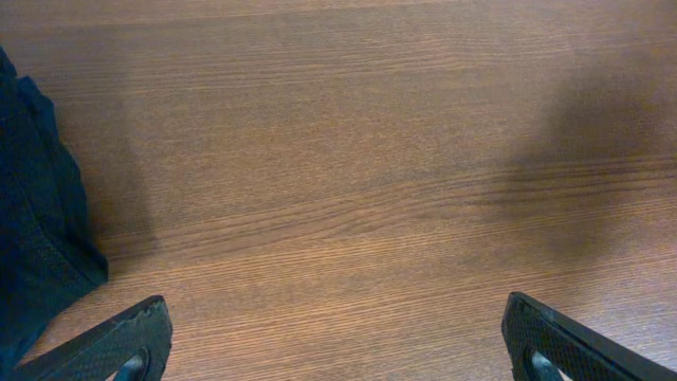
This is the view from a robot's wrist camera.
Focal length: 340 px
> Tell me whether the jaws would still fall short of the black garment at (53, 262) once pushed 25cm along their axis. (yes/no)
No
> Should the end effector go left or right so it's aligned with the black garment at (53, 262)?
left
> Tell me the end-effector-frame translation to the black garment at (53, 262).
18.6cm to the left, 6.7cm down and 10.6cm forward
